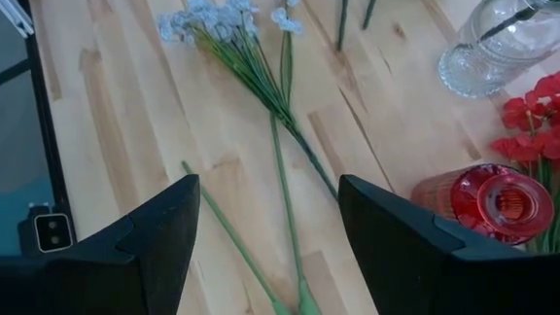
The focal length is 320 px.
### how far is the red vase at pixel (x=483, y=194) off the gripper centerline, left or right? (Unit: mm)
127 right

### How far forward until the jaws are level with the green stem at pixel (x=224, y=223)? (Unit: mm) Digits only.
197

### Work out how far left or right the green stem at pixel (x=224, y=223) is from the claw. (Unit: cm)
3.7 left

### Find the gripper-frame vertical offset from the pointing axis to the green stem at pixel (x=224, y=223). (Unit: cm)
15.5 down

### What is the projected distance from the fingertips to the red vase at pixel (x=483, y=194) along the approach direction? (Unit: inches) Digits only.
2.5

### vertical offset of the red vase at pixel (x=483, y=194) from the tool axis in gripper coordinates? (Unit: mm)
40 down

